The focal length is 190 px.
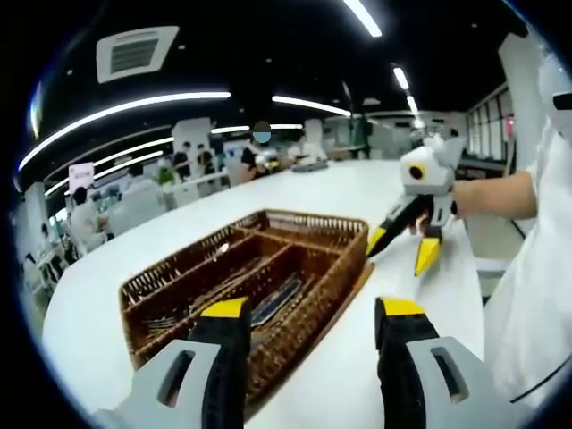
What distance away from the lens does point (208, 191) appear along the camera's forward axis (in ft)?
9.698

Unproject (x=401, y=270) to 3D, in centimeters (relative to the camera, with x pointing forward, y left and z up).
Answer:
(23.9, -13.9, -7.2)

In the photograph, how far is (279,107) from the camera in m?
3.883

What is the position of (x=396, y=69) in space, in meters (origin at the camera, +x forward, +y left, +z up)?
(2.451, -1.772, 2.913)

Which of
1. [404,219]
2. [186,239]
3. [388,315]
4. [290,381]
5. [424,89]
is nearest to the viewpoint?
[388,315]

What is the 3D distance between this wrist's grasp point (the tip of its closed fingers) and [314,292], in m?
0.038

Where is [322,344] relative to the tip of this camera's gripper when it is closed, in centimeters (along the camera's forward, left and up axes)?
(2.9, -2.0, -6.9)

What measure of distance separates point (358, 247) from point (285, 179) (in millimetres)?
922

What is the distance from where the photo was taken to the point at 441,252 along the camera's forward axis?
0.832 feet

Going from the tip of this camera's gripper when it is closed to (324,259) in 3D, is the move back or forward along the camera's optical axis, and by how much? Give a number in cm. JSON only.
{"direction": "forward", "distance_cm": 11.2}

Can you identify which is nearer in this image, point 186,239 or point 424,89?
point 186,239

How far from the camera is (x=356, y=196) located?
0.609 meters

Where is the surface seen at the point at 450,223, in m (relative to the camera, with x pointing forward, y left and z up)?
(0.192, -0.188, -0.005)

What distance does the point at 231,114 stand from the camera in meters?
3.528

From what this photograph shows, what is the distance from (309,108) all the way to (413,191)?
15.200ft

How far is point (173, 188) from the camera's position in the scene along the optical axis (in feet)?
6.583

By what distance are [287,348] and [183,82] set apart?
3.661 m

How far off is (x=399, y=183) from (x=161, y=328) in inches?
34.27

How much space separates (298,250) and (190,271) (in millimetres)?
154

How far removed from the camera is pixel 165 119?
2.771 m

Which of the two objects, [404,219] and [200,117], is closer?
[404,219]

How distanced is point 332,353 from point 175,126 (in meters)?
4.343

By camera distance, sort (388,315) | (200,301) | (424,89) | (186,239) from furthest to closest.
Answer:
(424,89) → (186,239) → (200,301) → (388,315)

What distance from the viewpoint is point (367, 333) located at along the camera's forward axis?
15.7cm

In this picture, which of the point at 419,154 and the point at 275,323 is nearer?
the point at 275,323

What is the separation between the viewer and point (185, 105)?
2.831m

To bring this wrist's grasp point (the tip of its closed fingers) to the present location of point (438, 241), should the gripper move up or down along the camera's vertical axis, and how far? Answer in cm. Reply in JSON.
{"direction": "up", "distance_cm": 2.5}
